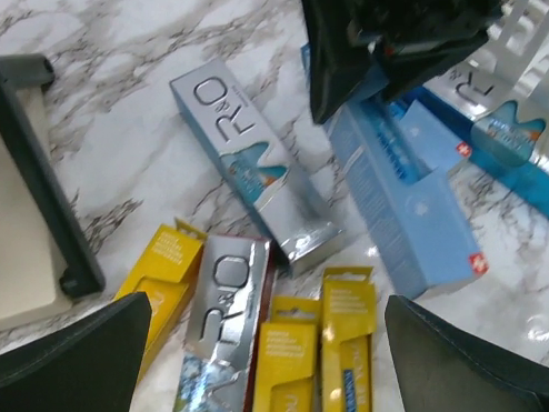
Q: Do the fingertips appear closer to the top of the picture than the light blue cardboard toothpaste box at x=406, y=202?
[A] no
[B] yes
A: A
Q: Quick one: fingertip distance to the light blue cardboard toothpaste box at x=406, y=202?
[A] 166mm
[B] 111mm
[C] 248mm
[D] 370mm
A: B
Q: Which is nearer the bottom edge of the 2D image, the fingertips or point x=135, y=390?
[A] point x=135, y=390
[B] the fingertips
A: A
